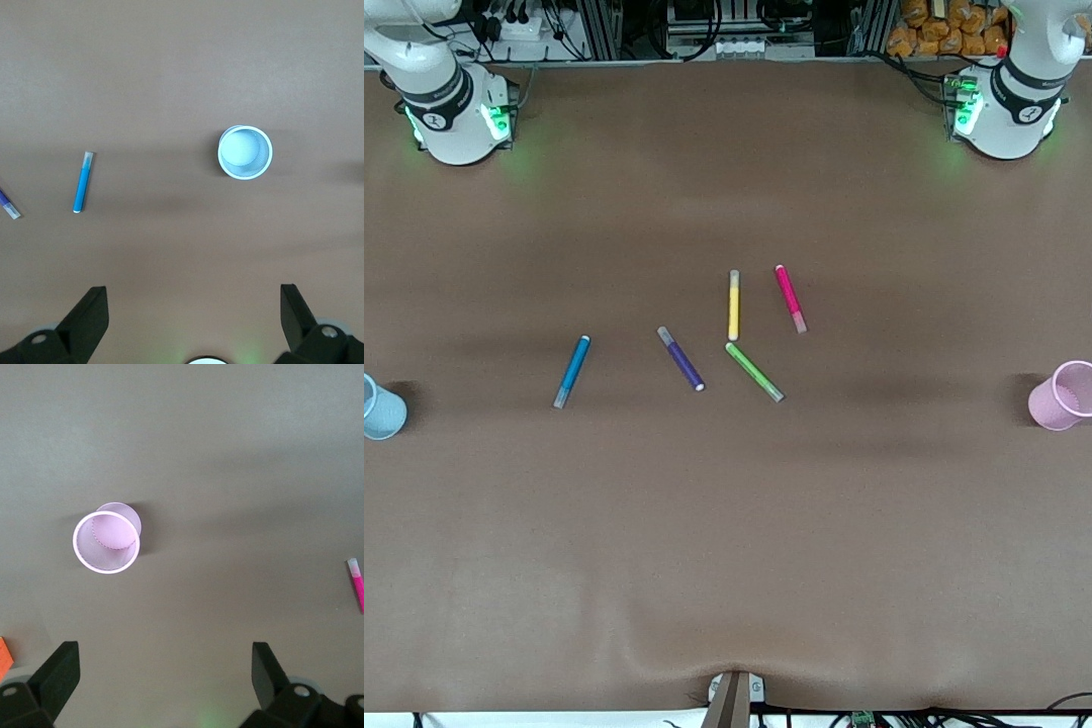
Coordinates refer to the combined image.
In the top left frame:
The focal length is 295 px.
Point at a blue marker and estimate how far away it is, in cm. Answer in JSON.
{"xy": [82, 192], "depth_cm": 59.2}
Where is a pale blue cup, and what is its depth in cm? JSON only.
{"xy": [244, 151], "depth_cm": 57.1}
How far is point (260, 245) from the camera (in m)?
0.623
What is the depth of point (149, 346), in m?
0.690
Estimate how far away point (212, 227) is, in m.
0.616
